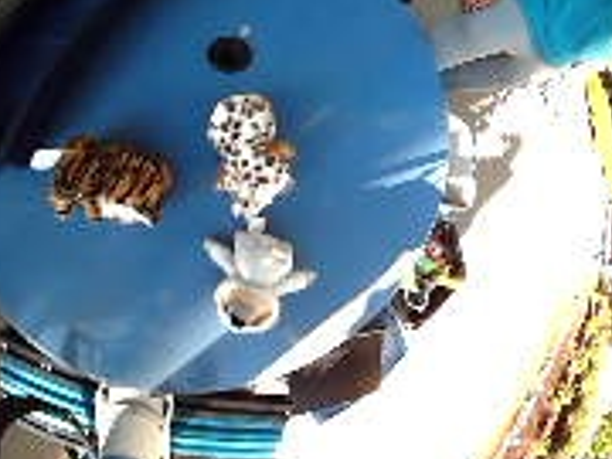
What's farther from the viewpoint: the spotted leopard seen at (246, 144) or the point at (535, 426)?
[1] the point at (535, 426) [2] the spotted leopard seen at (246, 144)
1
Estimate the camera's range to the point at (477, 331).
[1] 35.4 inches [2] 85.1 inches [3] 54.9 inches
2
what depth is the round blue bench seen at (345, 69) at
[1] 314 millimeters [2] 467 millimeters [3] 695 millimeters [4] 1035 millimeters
2
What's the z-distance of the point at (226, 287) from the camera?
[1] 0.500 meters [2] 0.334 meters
2
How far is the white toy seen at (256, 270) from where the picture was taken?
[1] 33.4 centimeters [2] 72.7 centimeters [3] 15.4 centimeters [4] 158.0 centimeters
1
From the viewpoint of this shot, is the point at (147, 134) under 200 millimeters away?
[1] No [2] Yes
1
